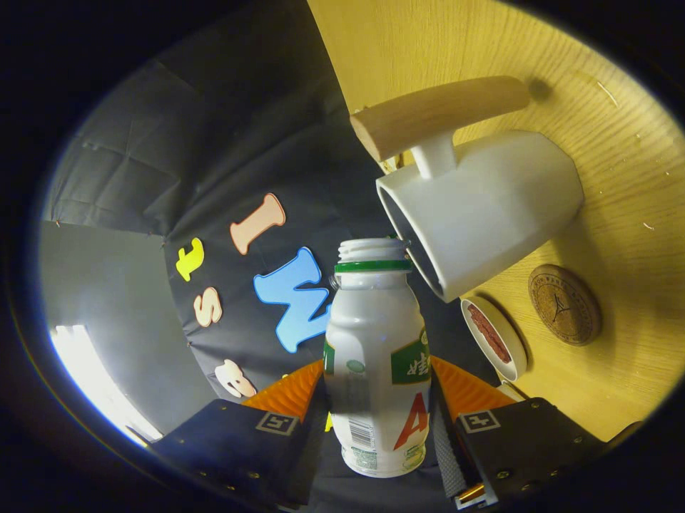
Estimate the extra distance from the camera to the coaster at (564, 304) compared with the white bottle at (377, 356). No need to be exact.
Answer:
3 centimetres
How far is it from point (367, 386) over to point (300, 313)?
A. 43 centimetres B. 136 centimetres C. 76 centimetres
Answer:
C
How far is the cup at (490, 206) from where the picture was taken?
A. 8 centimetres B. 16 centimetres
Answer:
A
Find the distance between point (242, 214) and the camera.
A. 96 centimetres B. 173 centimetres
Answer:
A
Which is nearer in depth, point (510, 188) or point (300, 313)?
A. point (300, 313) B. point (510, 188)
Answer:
B
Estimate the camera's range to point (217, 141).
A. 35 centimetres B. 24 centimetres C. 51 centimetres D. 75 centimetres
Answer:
D
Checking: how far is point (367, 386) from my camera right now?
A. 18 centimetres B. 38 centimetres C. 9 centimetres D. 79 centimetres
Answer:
C
